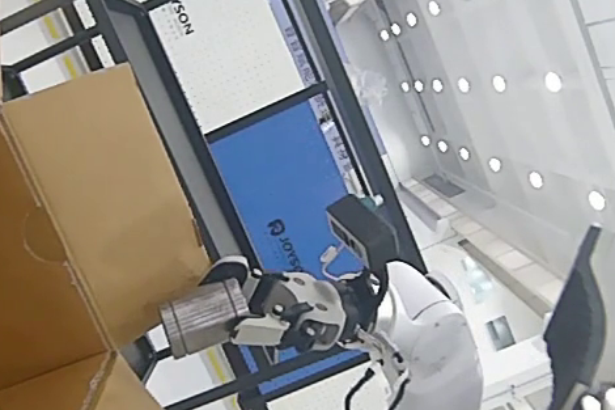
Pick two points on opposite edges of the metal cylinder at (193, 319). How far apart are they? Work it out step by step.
Actual size ≈ 7.3 cm
Edge pixels: (163, 330), (245, 303)
Apparent size = √((245 - 163)² + (330 - 303)²) = 86 px
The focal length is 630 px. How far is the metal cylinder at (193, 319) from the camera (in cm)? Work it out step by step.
Depth = focal length · actual size / apparent size = 630 · 7.3 / 86 = 53.5 cm
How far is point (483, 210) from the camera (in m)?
6.513
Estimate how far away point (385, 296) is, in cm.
59.5
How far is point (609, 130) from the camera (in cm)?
549.9
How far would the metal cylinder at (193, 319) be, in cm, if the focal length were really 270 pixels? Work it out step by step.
Depth = focal length · actual size / apparent size = 270 · 7.3 / 86 = 22.9 cm
